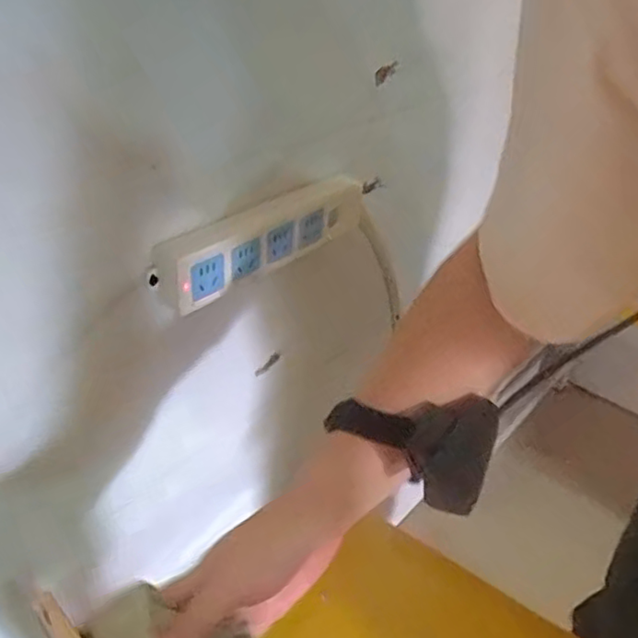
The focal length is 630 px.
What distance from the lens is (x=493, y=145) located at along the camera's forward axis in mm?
792

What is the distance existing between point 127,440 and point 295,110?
1.093 feet

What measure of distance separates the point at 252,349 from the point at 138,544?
0.763 feet

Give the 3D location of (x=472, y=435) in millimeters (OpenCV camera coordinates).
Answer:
(97, 73, 400)

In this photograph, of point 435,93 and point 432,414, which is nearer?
point 432,414

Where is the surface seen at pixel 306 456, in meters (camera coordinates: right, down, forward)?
(-0.017, 0.180, 0.833)

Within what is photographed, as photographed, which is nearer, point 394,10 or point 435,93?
point 394,10

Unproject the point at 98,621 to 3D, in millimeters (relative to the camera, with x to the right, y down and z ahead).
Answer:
(-124, 170, 354)

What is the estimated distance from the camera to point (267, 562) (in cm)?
37.2

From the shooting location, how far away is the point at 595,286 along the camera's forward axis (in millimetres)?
334

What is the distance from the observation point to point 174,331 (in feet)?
1.788

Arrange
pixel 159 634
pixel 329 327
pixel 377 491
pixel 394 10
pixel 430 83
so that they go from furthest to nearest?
pixel 329 327 > pixel 430 83 > pixel 394 10 > pixel 377 491 > pixel 159 634

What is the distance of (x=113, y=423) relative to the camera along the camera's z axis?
0.546m

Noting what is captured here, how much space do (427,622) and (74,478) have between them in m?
0.425

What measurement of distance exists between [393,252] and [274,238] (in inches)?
10.94

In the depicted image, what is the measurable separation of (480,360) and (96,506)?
0.379 metres

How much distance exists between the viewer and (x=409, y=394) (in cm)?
40.3

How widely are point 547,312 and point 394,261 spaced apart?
18.72 inches

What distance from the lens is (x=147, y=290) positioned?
0.509m

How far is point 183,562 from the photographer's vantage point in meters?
0.726

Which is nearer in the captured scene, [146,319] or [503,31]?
[146,319]

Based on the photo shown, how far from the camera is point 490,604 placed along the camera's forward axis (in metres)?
0.731

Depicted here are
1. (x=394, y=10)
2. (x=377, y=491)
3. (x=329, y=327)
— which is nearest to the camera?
(x=377, y=491)
